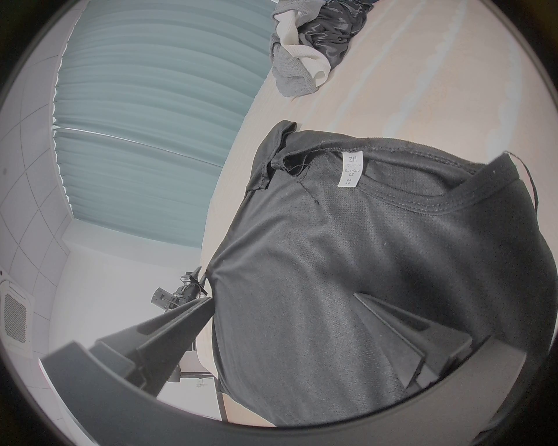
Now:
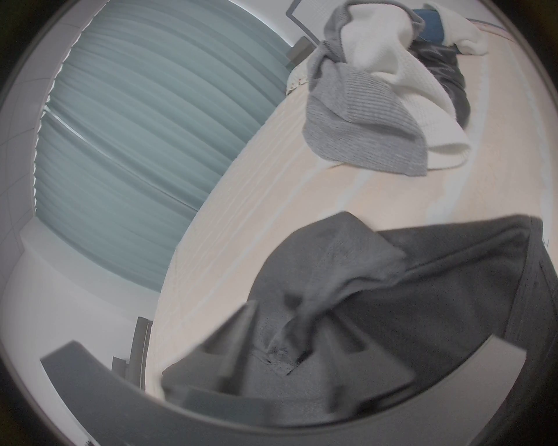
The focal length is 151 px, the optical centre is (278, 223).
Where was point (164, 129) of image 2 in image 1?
[178, 104]
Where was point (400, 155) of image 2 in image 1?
[304, 85]
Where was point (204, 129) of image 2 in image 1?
[214, 94]
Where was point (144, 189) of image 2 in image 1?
[173, 159]
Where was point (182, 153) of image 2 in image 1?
[199, 120]
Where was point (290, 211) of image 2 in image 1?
hidden
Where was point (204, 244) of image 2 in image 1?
[233, 175]
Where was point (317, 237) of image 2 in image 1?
[276, 126]
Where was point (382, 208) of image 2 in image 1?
[301, 109]
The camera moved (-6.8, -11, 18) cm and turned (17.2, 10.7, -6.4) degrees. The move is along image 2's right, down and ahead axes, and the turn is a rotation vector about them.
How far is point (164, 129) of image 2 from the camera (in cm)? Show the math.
Same point in image 1: (178, 104)
Lens distortion: too large to triangulate
Depth ≈ 91.8 cm
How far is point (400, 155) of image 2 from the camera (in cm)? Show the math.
Same point in image 1: (304, 85)
Lens distortion: too large to triangulate
Depth ≈ 8.8 cm
